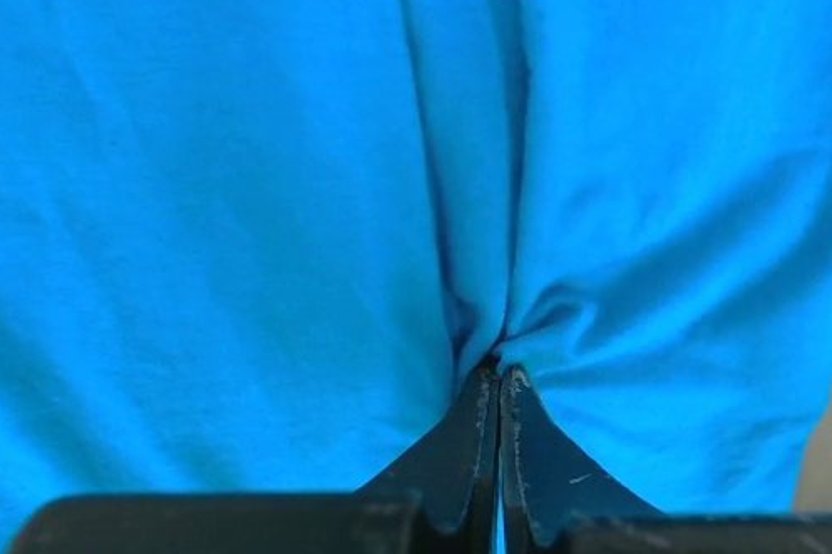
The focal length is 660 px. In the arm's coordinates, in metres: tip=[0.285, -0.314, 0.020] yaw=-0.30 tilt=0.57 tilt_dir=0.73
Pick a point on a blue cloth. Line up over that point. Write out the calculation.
Blue cloth: at (504, 337)
Where the gripper would land: (494, 377)
Gap right in the picture ≈ 0.003 m
Gap up in the picture ≈ 0.009 m
Picture right, in the arm's axes = (cos(yaw), sin(yaw)) = (cos(-0.30), sin(-0.30)) = (0.955, -0.296)
Picture up, in the arm's axes = (-sin(yaw), cos(yaw)) = (0.296, 0.955)
Move = gap right · picture right + gap up · picture up = 0.003 · (0.955, -0.296) + 0.009 · (0.296, 0.955) = (0.006, 0.008) m
Target = tip + move = (0.285, -0.314) + (0.006, 0.008) = (0.291, -0.306) m
Distance to move = √(0.006² + 0.008²) = 0.010 m
Lined up before the move (within 0.02 m)? 0.010 < 0.02, so yes
